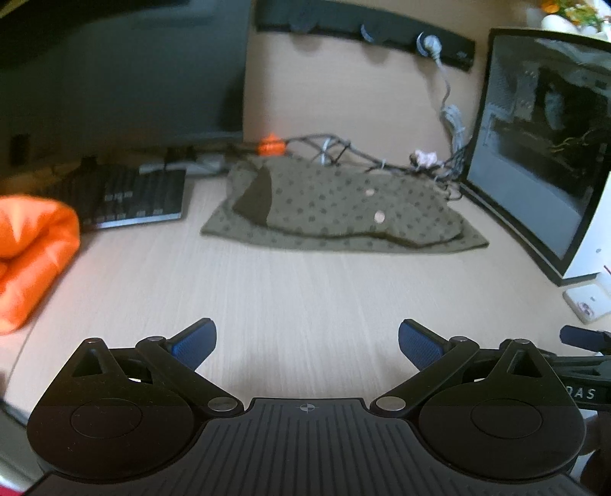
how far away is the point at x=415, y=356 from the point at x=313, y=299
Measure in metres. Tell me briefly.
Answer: The estimated distance from the point at x=415, y=356 to the point at x=313, y=299 is 0.175 m.
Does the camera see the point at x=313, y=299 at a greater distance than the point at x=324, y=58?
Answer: no
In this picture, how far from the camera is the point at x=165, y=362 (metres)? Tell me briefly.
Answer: The point at x=165, y=362 is at a depth of 0.078 m.
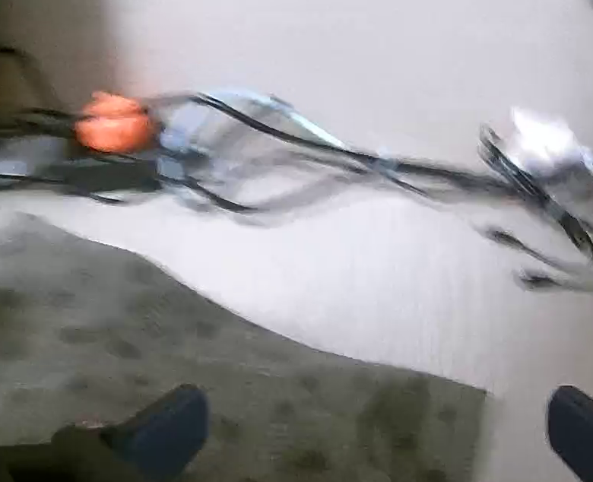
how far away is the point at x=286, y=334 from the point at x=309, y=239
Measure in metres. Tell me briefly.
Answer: The estimated distance from the point at x=286, y=334 to the point at x=309, y=239 is 0.095 m.
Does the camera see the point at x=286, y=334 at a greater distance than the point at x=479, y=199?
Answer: no
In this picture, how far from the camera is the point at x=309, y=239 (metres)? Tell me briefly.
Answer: The point at x=309, y=239 is at a depth of 0.394 m.
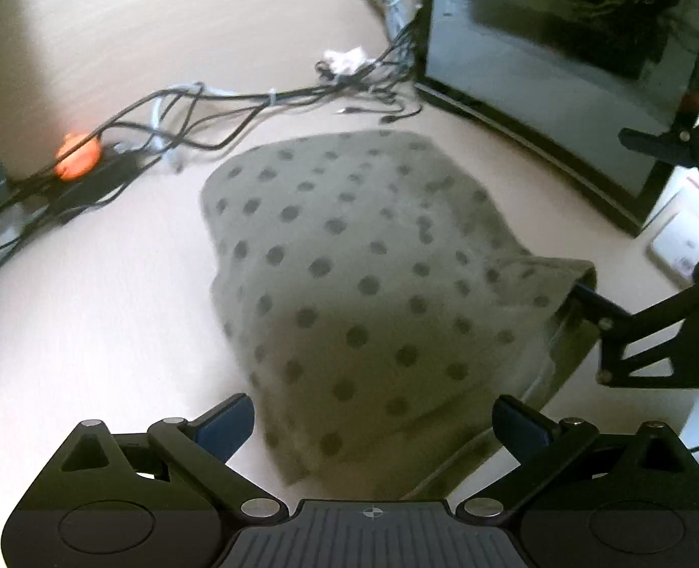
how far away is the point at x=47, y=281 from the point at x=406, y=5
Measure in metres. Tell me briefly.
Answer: The estimated distance from the point at x=47, y=281 to the point at x=406, y=5 is 0.533 m.
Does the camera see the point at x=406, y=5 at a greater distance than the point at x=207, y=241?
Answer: yes
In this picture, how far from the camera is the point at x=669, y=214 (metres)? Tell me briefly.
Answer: The point at x=669, y=214 is at a depth of 0.310 m.
